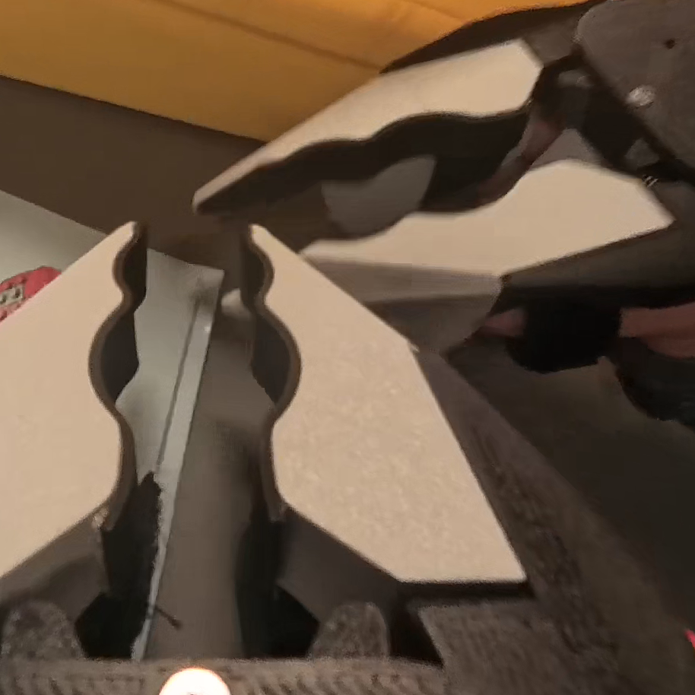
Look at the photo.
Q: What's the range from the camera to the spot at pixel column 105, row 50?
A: Roughly 0.179 m.
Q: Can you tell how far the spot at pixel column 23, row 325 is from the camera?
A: Approximately 0.090 m.
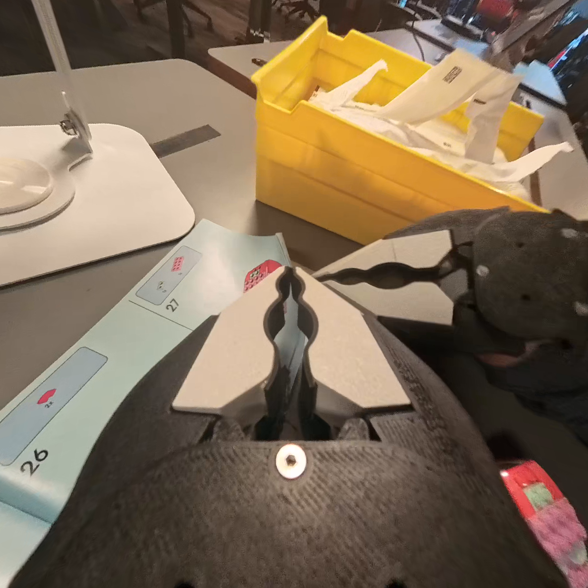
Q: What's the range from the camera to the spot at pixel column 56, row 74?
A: Roughly 0.277 m.
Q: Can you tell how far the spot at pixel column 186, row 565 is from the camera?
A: Approximately 0.038 m.
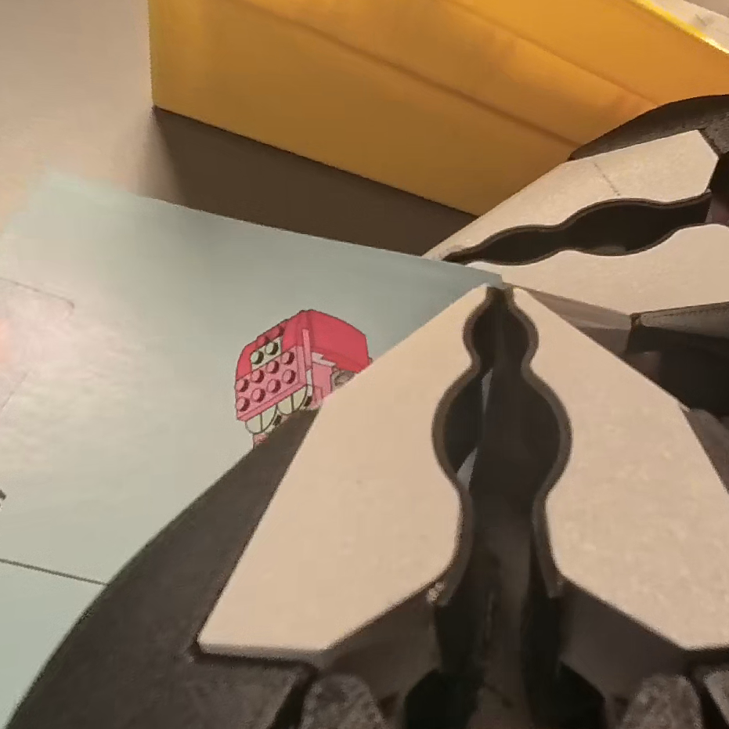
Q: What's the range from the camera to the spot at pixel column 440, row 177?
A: Roughly 0.229 m.
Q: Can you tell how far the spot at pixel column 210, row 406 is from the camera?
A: Approximately 0.170 m.
